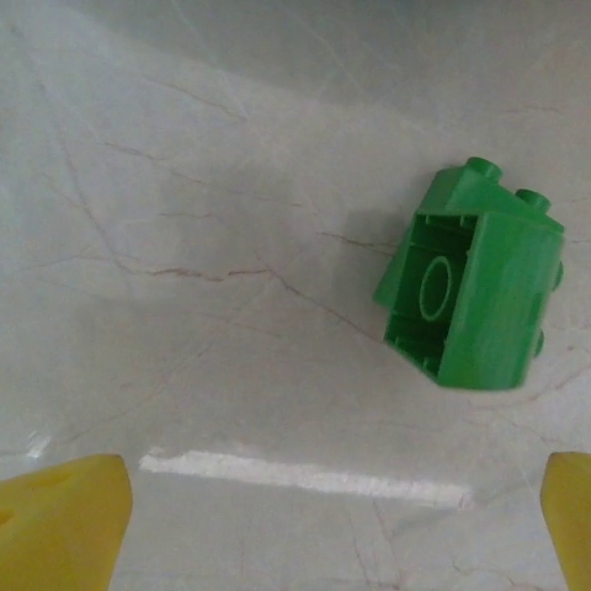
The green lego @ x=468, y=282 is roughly 0.035 m across.
